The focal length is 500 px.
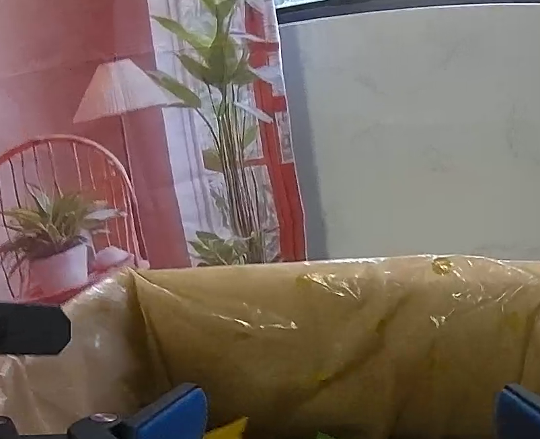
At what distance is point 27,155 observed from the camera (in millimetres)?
960

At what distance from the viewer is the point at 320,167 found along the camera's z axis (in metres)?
1.598

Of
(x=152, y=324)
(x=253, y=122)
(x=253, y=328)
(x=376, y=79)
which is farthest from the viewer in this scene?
(x=376, y=79)

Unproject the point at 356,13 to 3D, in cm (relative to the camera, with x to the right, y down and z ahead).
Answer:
(24.2, -62.5, 141.5)

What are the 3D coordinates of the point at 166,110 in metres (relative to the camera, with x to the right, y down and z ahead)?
(-0.248, -0.258, 1.158)

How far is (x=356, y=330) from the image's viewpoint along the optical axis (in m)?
0.278

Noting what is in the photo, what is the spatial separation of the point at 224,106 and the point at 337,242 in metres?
0.630

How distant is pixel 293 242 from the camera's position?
1.445 m

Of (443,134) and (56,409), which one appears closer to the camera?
(56,409)

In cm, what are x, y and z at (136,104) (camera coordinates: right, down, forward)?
(-30.7, -26.2, 110.5)

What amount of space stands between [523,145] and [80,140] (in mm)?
1175

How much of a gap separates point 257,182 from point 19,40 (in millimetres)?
719

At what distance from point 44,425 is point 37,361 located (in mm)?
37

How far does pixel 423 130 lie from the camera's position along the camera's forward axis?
1.433 m

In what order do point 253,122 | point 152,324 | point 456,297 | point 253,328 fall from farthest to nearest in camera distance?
point 253,122 → point 152,324 → point 253,328 → point 456,297

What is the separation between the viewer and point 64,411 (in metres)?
0.273

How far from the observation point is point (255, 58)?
1.294 m

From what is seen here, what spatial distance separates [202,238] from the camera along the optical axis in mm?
1262

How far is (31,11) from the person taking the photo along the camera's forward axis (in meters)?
0.914

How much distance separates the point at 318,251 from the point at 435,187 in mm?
438

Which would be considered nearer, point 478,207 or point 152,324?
point 152,324

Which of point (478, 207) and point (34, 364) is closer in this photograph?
point (34, 364)

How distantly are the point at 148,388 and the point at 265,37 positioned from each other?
114.4cm
